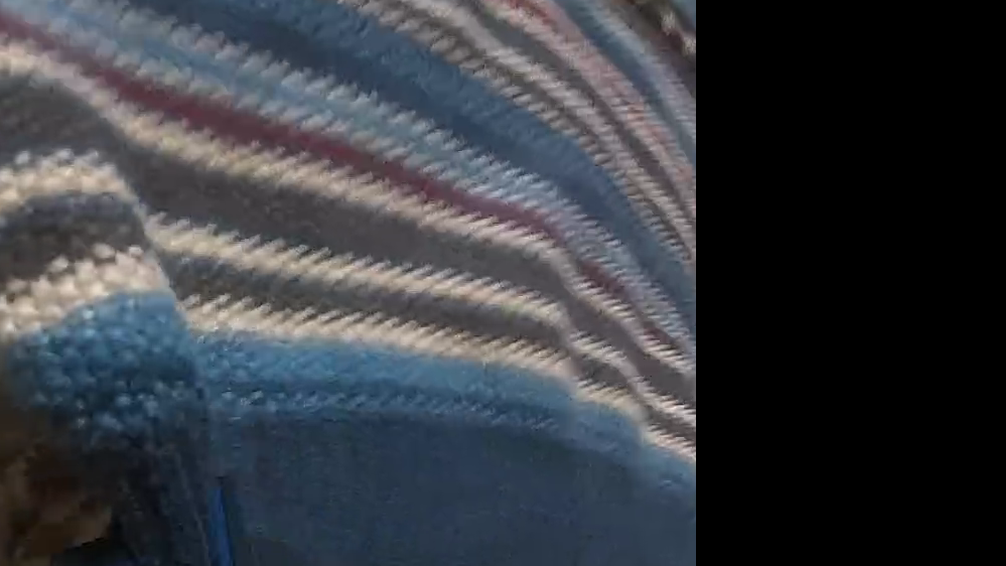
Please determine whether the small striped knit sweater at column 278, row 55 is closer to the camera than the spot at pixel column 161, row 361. No.
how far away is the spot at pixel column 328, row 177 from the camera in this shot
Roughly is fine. Close to 0.16 m.
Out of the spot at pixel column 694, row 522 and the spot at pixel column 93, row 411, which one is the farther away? The spot at pixel column 694, row 522.
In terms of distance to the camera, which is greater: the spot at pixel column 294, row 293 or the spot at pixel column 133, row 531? It's the spot at pixel column 294, row 293.
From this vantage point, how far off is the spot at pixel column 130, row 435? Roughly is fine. Maybe 0.08 m.
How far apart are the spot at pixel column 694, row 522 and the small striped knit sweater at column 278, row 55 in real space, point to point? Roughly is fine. That's roughly 0.26 m.
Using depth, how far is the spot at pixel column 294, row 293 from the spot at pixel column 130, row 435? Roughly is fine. Roughly 0.07 m in a straight line.
